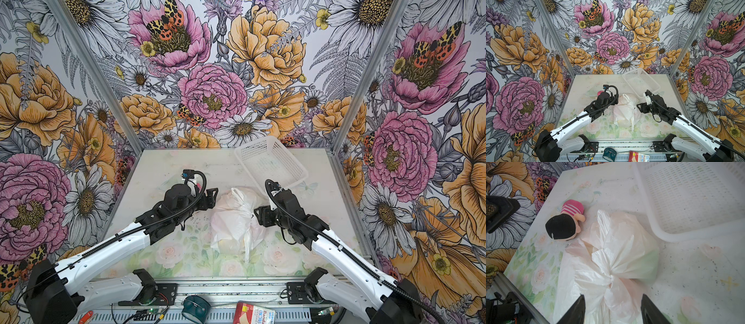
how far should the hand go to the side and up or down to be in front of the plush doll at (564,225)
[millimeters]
left: 163 and up: 12
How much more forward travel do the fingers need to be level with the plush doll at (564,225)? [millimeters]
251
